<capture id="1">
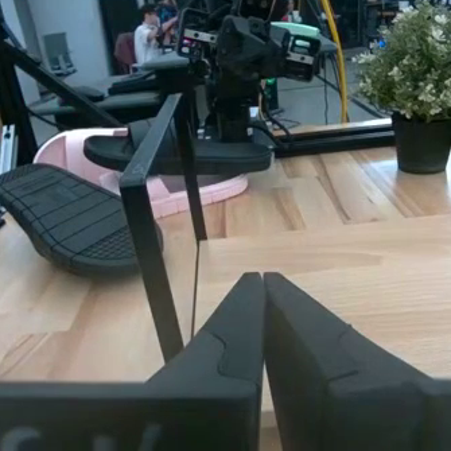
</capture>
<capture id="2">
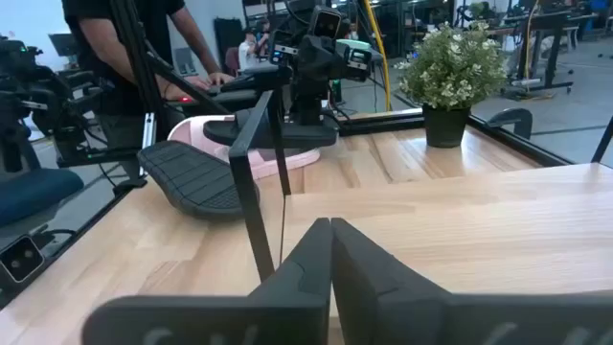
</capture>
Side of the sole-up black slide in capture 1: left.
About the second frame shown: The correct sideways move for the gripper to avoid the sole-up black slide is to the right.
